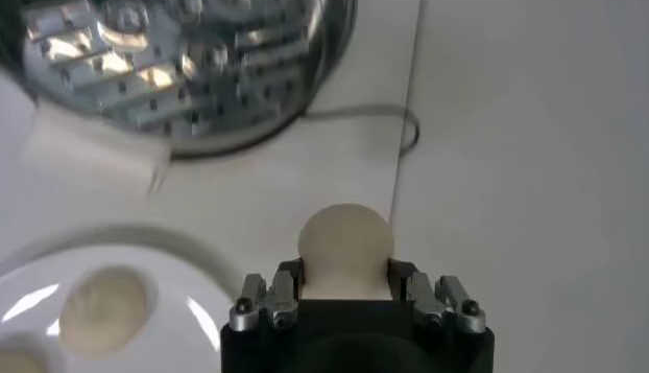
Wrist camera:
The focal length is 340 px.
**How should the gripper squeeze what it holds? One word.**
Gently

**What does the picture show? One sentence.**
A black gripper holds a pale, rounded object above a white surface, near a shiny perforated metal tray and a white plate.

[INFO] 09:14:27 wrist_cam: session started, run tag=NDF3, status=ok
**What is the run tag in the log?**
The run tag is NDF3.

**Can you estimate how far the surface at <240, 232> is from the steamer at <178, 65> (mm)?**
About 224 millimetres.

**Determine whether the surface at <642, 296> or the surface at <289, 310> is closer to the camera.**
The surface at <289, 310>.

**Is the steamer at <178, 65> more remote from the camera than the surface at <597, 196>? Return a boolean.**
False

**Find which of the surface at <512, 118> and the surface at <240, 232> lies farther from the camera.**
The surface at <512, 118>.

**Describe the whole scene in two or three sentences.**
A gripper at the bottom holds a smooth, cream-coloured rounded object over a white surface. A white plate with similar pale round objects is at the lower left, and a round metal vessel with a perforated tray is at the upper left. A thin cable runs across the surface beside the vessel.

